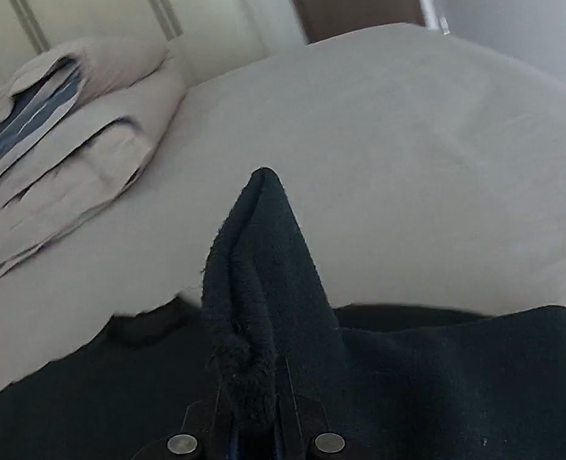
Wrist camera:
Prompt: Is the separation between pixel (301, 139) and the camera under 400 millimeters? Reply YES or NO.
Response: NO

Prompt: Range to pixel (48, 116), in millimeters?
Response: 587 millimeters

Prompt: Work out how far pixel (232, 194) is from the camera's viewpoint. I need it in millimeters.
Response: 535 millimeters

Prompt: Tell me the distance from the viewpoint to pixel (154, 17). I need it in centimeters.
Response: 179 centimeters

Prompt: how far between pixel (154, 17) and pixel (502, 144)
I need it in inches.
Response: 79 inches

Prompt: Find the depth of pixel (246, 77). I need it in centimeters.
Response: 109 centimeters

